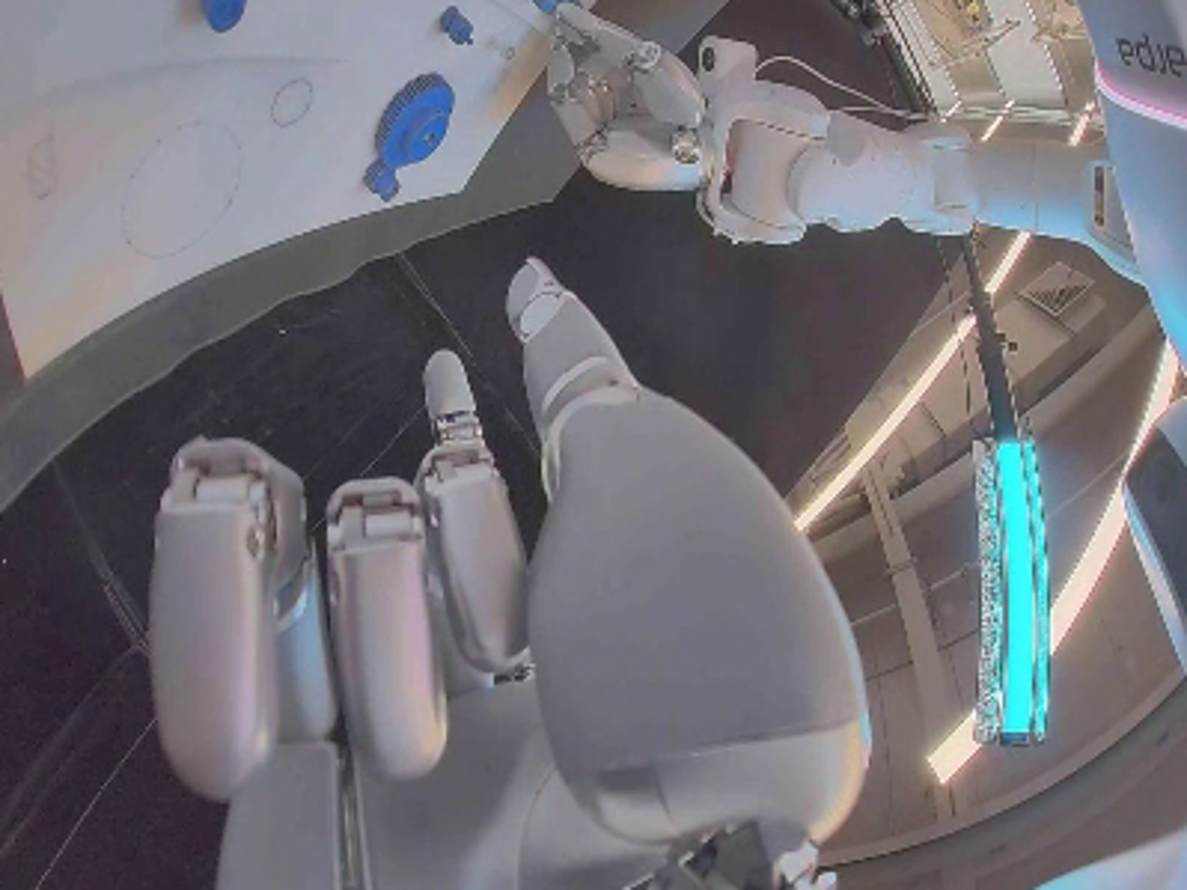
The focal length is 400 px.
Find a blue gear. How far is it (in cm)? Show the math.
Position in the image: (412, 126)
Endpoints: (370, 190), (443, 81)
Apparent span = √((443 − 370)² + (190 − 81)²) = 131 px
Physical span ≈ 7.9 cm
Distance = focal length × physical span / apparent span = 400 × 7.9 / 131 = 24.1 cm
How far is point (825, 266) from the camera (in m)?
1.052
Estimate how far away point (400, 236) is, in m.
0.378
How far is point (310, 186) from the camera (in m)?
0.206
